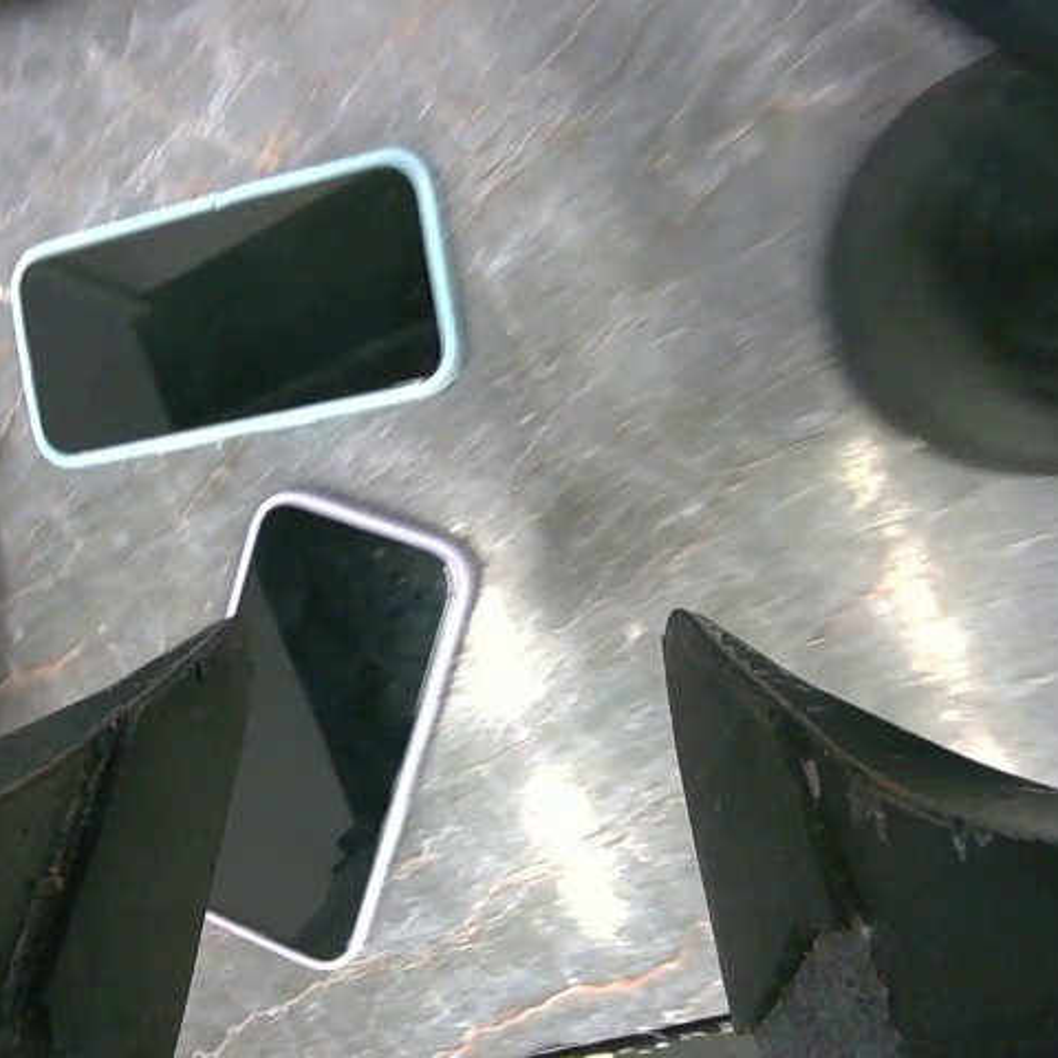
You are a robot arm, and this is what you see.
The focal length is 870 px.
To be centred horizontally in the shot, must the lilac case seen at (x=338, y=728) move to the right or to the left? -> right
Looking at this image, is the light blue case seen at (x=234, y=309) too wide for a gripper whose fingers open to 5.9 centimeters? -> yes
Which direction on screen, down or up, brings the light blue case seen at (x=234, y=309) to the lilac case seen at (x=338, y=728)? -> down
